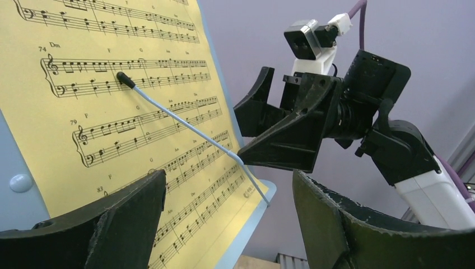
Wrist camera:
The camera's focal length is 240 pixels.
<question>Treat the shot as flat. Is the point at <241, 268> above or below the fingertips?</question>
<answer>below</answer>
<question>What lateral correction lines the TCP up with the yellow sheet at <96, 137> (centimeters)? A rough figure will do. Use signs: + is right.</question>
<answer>-8</answer>
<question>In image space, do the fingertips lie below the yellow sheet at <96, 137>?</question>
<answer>yes</answer>
